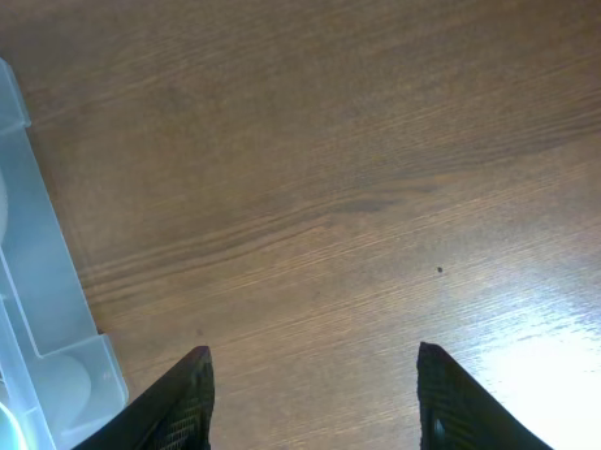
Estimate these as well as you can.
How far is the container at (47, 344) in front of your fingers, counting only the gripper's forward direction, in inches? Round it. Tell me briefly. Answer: Roughly 9 inches.
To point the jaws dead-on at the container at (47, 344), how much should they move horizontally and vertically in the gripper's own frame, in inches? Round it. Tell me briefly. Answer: Move 9 inches left and 8 inches down.
